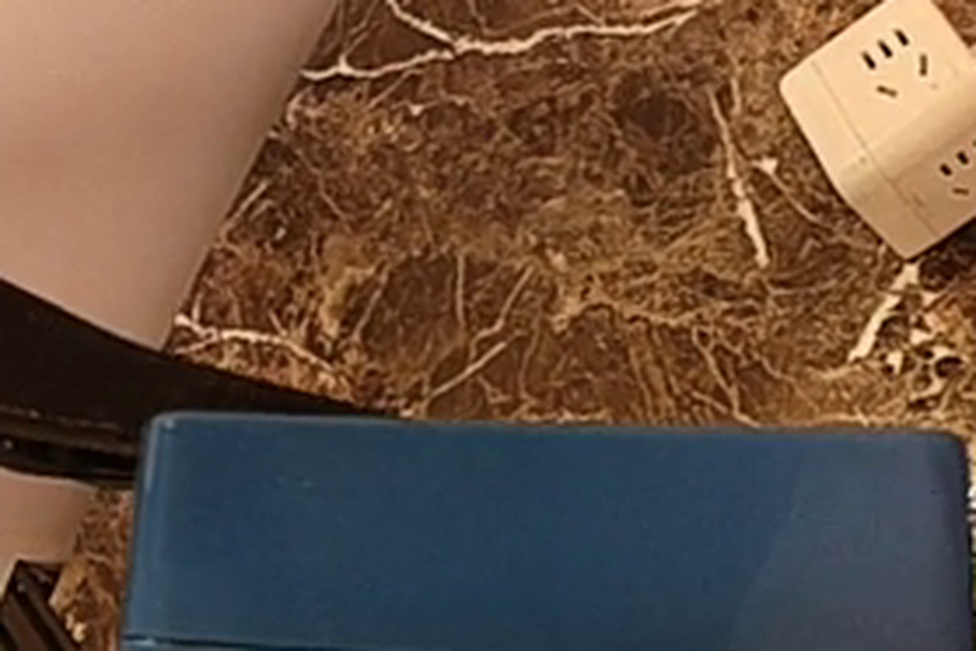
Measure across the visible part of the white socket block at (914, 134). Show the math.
Physical size: about 7.1 cm
Edge pixels: (843, 34), (972, 217)
Apparent size = sqrt((972 - 843)^2 + (217 - 34)^2) = 224 px
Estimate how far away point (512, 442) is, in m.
0.078
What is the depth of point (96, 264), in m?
0.689
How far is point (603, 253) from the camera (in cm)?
47.8
